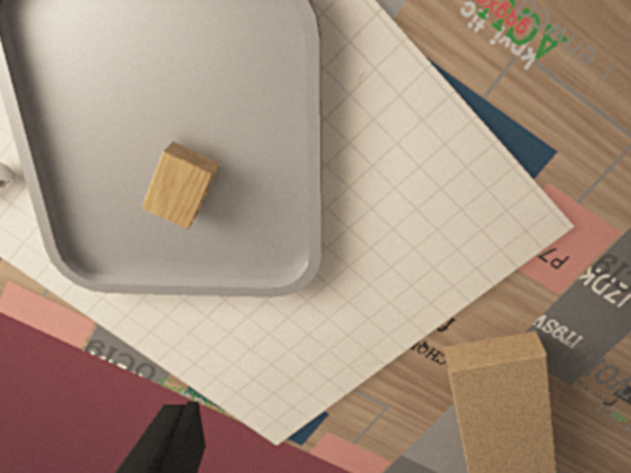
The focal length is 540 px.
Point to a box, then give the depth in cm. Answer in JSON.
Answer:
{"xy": [503, 414], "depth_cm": 36.2}

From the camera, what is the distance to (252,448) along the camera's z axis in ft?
5.129

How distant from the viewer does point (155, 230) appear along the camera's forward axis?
0.340m

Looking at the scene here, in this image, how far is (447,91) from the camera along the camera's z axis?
0.289m

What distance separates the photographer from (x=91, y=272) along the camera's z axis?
1.169 ft

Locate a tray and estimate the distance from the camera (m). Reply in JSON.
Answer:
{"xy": [147, 89], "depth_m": 0.300}

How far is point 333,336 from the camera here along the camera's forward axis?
37.2 centimetres

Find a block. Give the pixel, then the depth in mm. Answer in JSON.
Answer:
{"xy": [180, 184], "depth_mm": 305}

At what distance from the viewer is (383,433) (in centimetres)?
41.3

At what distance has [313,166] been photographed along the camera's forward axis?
302mm

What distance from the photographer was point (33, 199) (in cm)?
32.6
